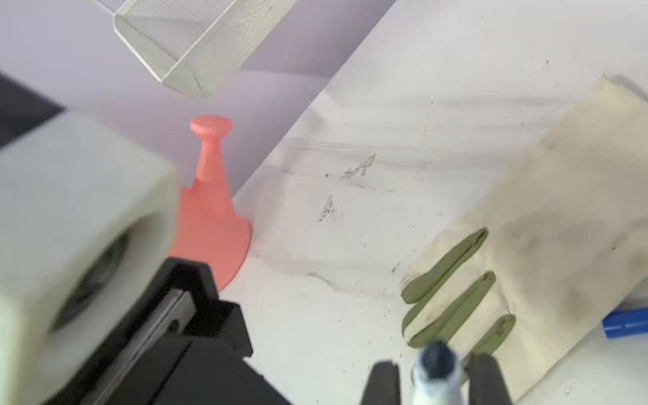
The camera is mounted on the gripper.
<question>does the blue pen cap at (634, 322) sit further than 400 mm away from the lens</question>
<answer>no</answer>
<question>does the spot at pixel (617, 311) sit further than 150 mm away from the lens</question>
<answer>yes</answer>
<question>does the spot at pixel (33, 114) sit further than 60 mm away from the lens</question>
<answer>yes</answer>
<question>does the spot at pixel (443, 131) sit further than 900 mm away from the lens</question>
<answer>no</answer>
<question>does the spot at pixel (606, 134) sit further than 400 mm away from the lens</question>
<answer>no</answer>
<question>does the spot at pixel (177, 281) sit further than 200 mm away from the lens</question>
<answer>no</answer>
